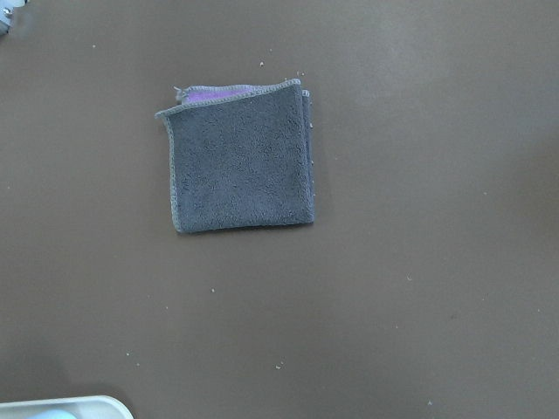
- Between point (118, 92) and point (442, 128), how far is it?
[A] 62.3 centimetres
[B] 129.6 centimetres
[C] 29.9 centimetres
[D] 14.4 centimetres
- [C] 29.9 centimetres
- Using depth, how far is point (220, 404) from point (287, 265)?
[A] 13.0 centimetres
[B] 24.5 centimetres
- [A] 13.0 centimetres
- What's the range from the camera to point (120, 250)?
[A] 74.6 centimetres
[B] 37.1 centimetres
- [B] 37.1 centimetres
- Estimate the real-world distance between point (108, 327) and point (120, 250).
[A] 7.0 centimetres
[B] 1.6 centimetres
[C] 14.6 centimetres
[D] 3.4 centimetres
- [A] 7.0 centimetres
